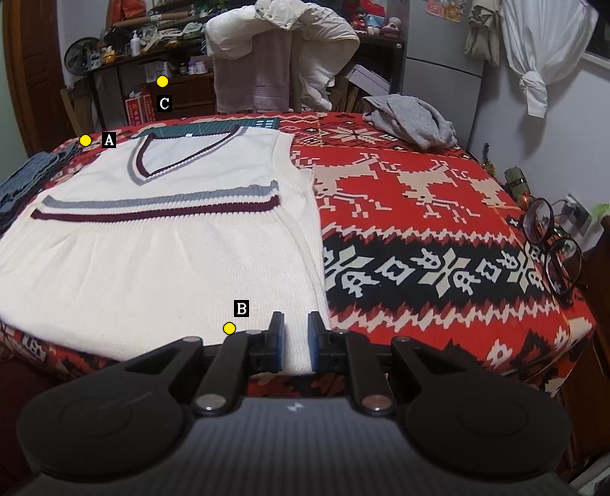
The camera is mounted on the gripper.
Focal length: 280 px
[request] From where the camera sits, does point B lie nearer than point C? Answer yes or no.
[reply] yes
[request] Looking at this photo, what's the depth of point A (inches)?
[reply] 21.5
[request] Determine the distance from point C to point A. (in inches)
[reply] 51.4
